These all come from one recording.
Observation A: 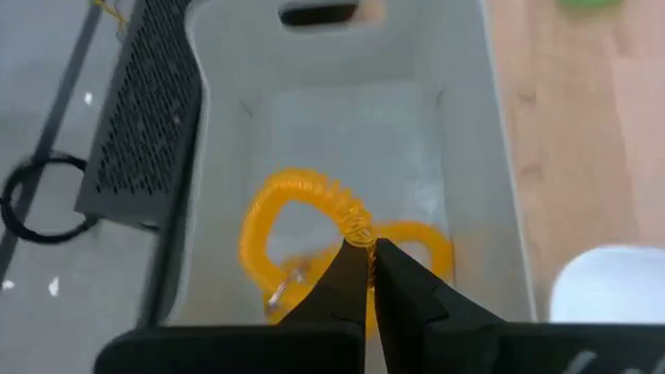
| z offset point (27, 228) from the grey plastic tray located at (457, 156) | 88.4 centimeters |
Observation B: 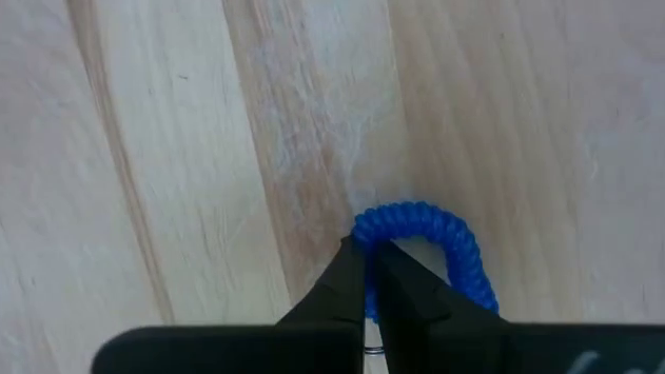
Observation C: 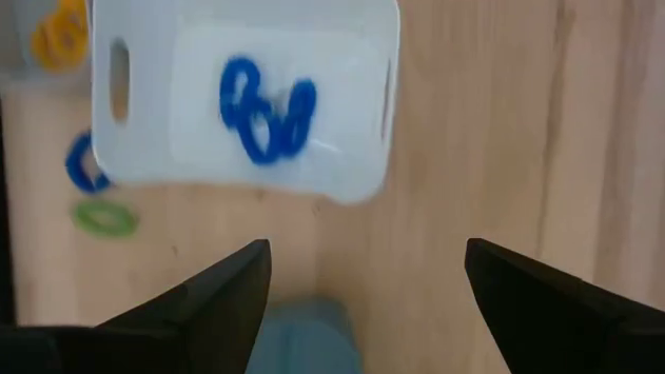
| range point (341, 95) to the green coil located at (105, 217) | 23.8 centimeters |
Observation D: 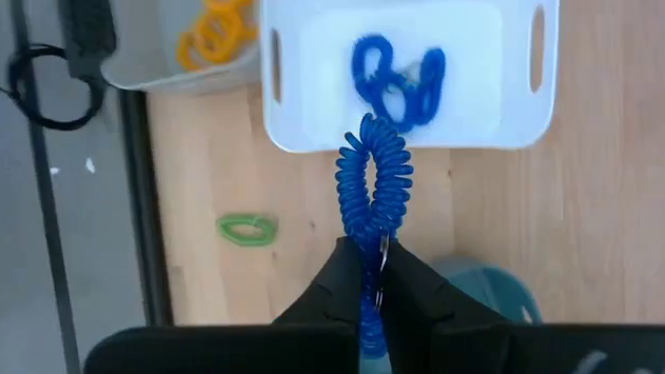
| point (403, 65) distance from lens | 30.4 centimeters |
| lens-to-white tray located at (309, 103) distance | 31.9 centimeters |
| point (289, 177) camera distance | 33.0 centimeters |
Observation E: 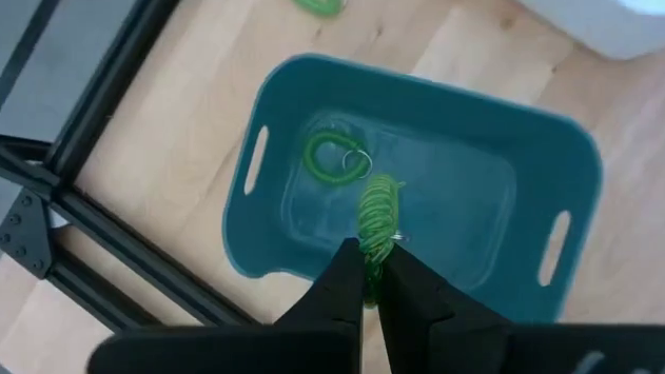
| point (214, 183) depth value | 28.1 centimeters |
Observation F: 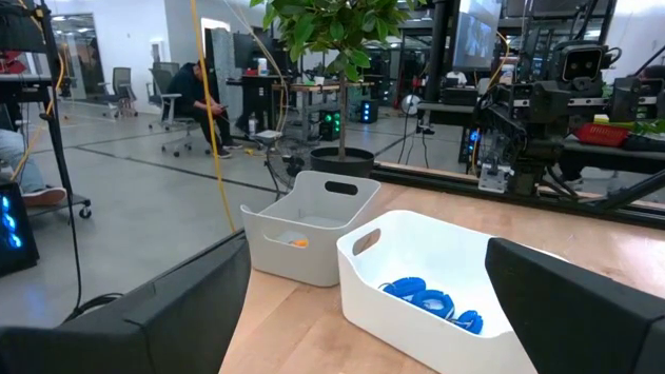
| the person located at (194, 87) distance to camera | 363.3 centimeters |
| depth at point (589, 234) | 54.8 centimeters |
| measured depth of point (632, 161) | 89.8 centimeters |
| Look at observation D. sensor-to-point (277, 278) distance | 33.2 centimeters |
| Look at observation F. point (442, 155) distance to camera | 124.1 centimeters |
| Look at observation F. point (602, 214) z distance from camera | 61.1 centimeters |
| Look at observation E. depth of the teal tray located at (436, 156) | 26.6 centimeters |
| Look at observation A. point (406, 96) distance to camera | 21.2 centimeters |
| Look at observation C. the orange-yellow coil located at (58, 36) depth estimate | 29.5 centimeters |
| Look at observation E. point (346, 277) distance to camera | 7.7 centimeters |
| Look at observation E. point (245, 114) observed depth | 27.9 centimeters |
